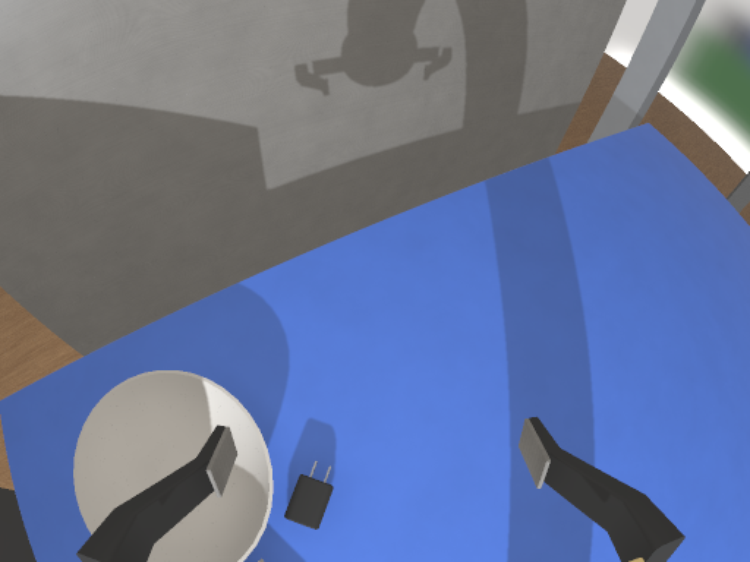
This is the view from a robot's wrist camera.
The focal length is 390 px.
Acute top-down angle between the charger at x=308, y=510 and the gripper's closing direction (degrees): 71
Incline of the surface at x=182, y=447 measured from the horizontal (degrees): 0
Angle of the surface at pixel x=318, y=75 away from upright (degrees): 0
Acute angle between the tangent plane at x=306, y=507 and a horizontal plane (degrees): 0
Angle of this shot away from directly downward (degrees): 33
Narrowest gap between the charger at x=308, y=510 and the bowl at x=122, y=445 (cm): 1.9
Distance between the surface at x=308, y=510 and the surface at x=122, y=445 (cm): 18.3
